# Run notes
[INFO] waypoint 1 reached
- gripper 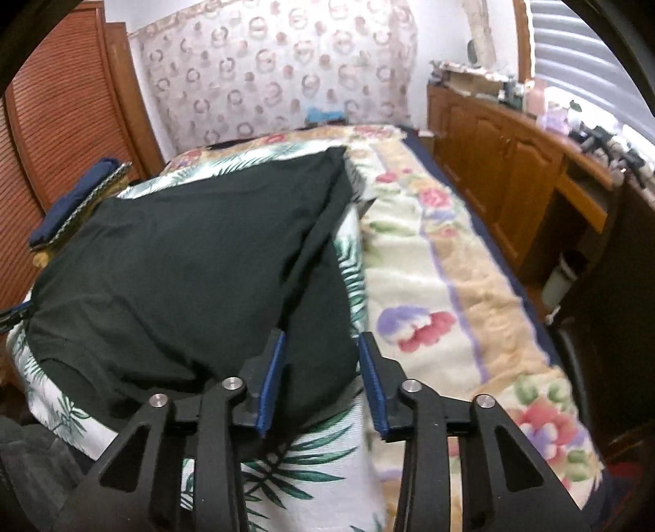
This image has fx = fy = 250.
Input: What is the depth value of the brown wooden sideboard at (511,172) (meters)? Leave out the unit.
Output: 0.877
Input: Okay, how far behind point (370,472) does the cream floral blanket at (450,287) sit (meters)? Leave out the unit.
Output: 0.377
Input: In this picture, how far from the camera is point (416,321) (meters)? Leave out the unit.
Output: 0.435
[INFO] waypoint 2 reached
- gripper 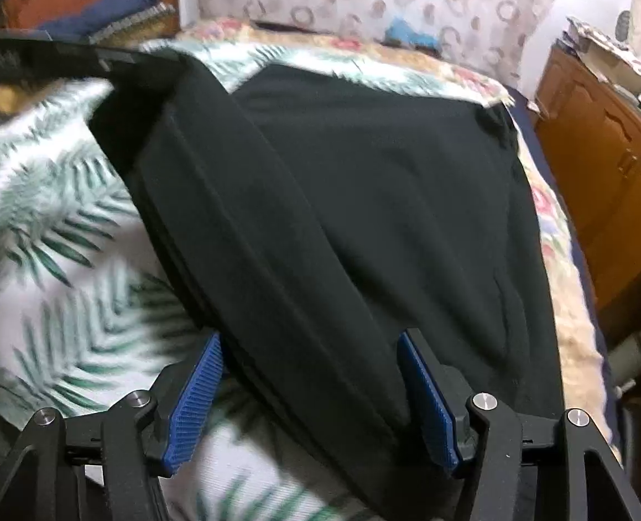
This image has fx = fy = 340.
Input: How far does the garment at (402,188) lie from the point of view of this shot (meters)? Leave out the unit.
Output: 0.191
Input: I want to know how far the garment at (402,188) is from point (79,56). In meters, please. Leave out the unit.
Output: 0.177
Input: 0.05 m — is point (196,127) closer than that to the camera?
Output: No
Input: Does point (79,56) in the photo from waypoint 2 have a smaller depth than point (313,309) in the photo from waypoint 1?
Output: Yes
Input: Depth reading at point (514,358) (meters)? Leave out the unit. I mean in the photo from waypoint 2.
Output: 0.141
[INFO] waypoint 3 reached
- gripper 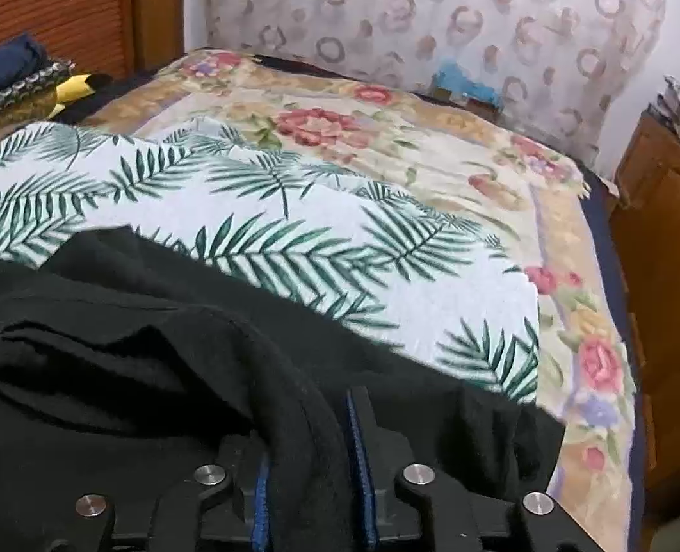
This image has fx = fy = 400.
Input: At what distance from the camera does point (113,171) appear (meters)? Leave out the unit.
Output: 0.268
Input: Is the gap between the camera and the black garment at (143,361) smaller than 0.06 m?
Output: No
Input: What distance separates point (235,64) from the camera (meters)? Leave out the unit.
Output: 1.196
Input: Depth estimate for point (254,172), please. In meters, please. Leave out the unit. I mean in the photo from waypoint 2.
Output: 0.117
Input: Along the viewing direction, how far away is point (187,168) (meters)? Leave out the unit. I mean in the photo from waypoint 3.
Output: 0.275
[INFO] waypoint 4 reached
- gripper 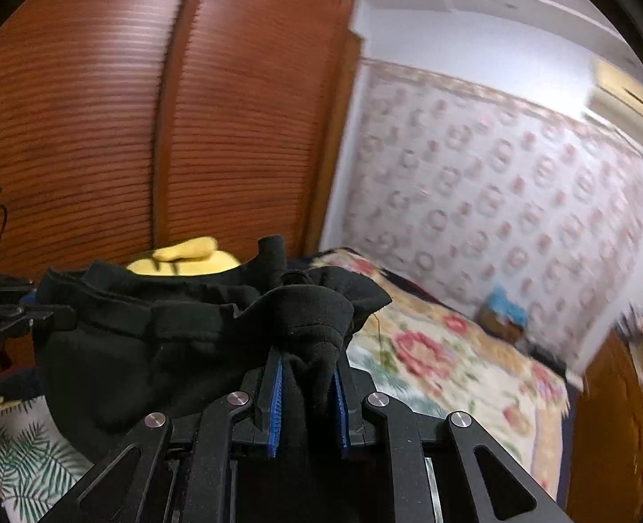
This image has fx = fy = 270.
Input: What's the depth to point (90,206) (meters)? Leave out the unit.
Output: 0.544
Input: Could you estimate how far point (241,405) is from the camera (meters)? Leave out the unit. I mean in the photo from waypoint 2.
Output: 0.133
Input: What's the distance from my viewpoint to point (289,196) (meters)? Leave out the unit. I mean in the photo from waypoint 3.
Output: 0.262
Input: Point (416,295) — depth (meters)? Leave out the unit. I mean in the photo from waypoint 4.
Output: 1.277
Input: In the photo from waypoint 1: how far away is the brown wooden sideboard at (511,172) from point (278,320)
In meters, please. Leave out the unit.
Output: 1.287
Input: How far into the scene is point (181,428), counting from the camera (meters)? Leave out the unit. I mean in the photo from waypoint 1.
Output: 0.058
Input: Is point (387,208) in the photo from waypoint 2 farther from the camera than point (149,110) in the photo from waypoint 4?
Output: No
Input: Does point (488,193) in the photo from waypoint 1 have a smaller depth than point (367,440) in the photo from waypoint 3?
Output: No
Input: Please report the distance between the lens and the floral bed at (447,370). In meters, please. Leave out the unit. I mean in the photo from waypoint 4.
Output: 0.859
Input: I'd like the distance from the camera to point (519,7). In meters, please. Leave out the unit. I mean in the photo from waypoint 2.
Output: 1.306
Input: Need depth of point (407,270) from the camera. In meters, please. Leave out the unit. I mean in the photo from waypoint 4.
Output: 2.001
